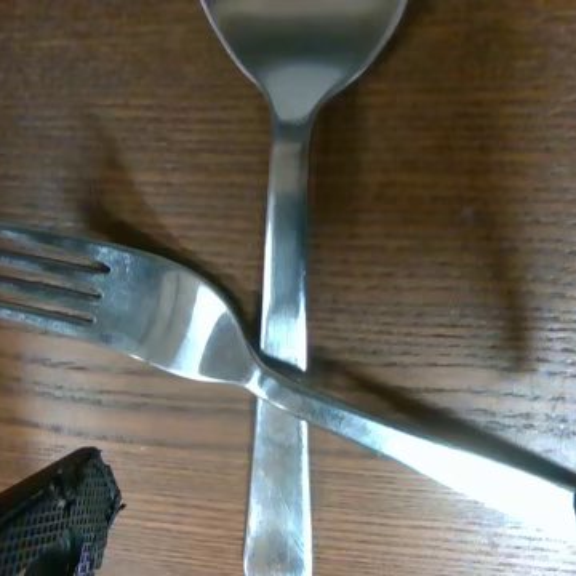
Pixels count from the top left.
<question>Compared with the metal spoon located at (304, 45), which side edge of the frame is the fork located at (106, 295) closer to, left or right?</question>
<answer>Left</answer>
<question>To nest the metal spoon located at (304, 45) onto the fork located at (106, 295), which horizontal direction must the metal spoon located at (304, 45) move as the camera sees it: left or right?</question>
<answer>Left</answer>
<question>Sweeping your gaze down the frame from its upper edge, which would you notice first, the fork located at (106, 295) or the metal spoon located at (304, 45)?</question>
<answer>The metal spoon</answer>
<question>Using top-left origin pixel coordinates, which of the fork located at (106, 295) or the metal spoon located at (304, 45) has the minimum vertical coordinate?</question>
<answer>The metal spoon</answer>
